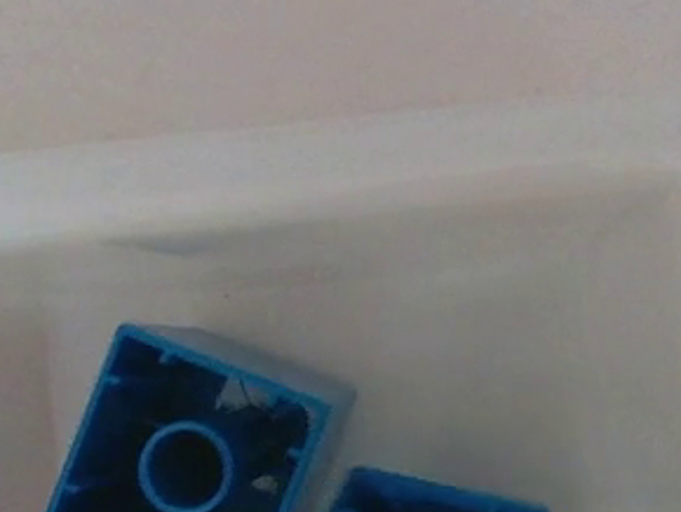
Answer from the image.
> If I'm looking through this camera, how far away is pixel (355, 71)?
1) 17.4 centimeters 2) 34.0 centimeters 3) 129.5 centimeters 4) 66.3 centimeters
1) 17.4 centimeters
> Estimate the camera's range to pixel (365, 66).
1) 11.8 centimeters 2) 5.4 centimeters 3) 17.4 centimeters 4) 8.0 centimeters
3) 17.4 centimeters
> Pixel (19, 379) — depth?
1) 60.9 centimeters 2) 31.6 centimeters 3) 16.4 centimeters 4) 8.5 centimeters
3) 16.4 centimeters
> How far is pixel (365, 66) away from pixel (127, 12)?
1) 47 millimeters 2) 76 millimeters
1) 47 millimeters
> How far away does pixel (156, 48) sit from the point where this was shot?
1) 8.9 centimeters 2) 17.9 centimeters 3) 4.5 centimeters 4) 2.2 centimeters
2) 17.9 centimeters
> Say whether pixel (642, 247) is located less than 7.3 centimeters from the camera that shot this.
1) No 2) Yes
1) No
